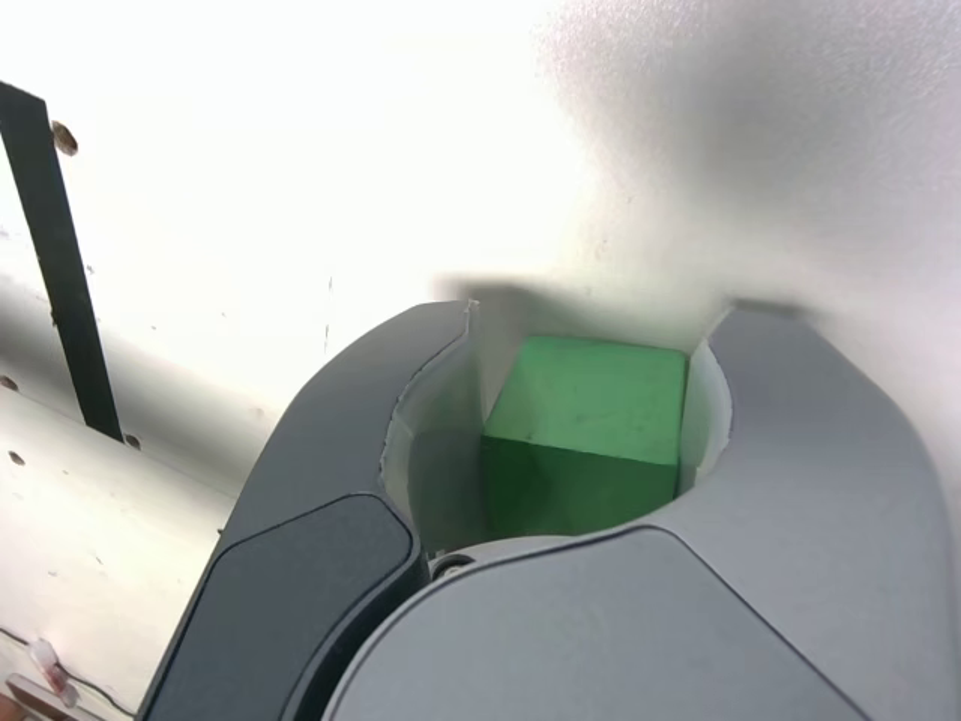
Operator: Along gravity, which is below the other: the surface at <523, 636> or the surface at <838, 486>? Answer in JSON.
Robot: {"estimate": "surface at <838, 486>"}
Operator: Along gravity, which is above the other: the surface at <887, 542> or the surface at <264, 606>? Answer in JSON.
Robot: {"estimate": "surface at <264, 606>"}
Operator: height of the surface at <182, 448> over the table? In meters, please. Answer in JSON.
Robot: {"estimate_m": 0.000}
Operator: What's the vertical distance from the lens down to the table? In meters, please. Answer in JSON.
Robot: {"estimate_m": 0.126}
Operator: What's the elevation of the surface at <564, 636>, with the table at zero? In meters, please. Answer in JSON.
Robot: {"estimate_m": 0.097}
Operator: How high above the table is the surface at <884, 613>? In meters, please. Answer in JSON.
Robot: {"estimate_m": 0.087}
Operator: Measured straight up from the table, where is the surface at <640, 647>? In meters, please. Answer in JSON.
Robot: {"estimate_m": 0.096}
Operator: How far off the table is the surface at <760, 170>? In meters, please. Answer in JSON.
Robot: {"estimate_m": 0.000}
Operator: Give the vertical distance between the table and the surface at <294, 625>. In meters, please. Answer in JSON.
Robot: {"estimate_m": 0.101}
